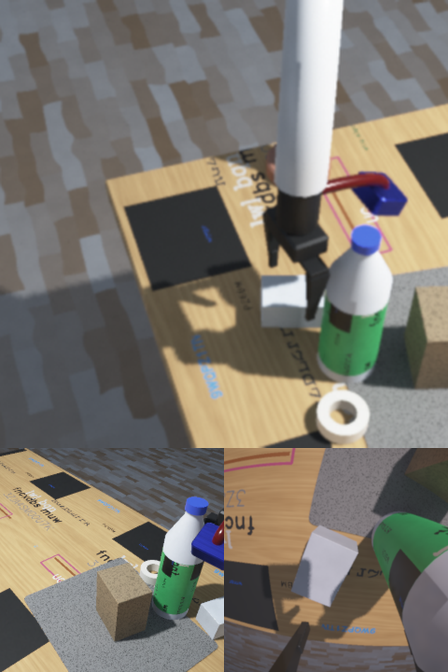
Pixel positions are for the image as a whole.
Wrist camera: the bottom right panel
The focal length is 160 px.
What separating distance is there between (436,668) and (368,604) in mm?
189

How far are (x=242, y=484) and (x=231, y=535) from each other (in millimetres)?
75

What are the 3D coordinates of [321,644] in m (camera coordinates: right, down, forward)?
(-0.151, 0.753, 1.318)

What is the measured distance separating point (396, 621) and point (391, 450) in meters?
0.25

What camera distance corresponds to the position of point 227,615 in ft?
0.88

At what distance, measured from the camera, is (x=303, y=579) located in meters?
0.17

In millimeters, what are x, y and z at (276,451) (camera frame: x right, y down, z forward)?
(-77, -132, 158)

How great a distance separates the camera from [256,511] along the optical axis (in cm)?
18.8

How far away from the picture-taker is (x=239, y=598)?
246 millimetres

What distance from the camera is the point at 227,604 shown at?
0.838 ft

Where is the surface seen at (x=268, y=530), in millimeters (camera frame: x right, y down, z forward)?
(-88, -39, 197)

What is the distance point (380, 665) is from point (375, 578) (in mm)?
1673

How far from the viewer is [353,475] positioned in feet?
0.53

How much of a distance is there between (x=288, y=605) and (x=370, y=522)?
0.567ft

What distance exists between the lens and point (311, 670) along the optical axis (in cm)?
153.1

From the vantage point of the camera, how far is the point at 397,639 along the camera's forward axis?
9.98 inches

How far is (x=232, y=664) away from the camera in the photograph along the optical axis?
1783mm
